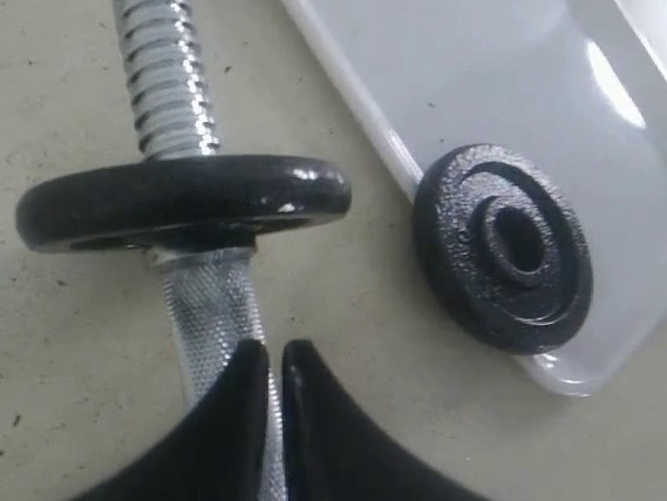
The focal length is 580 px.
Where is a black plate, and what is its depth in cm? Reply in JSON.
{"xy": [503, 246], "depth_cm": 24.1}
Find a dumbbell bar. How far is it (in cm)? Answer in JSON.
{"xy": [209, 324], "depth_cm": 15.1}
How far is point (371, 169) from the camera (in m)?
0.250
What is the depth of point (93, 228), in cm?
12.8
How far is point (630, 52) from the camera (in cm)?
32.6
